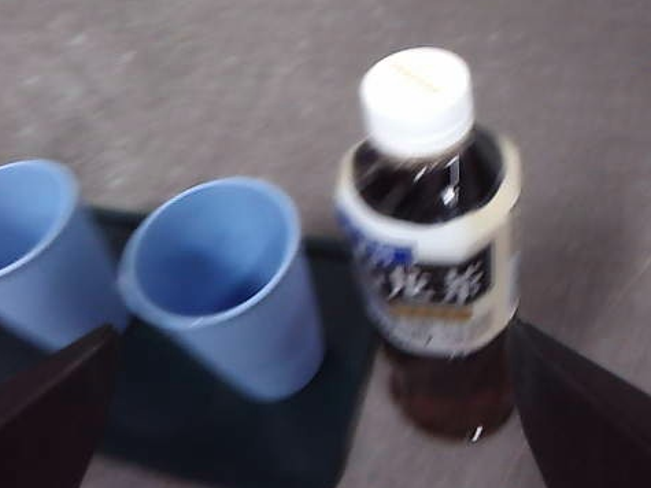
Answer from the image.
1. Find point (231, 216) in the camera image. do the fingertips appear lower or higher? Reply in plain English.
The fingertips are lower in the camera image.
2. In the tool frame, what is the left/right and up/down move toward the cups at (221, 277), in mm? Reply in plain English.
To center the cups at (221, 277) on the tool axis, the gripper moves 51 millimetres to the left and 95 millimetres down.
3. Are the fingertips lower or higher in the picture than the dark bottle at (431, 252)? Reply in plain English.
The fingertips are lower in the picture.
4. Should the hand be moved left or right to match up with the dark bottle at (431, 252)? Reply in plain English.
The dark bottle at (431, 252) is positioned to the gripper's right.
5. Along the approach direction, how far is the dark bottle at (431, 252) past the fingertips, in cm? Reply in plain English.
In the pointing direction, the distance still to close between the jaws and the dark bottle at (431, 252) is 6.5 centimetres.
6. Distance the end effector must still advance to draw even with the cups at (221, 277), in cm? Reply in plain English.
To be level with the cups at (221, 277), the gripper must still advance 19.8 centimetres.
